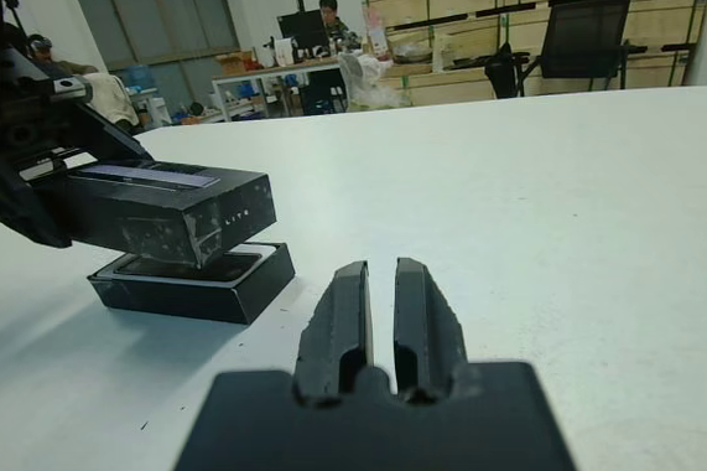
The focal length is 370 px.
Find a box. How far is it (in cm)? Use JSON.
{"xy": [223, 298], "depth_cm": 18.3}
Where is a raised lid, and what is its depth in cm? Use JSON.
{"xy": [173, 211], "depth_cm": 15.6}
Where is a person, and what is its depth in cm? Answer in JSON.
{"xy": [332, 16], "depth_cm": 347.3}
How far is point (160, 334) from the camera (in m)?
0.192
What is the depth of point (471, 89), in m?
2.504
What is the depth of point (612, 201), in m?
0.247
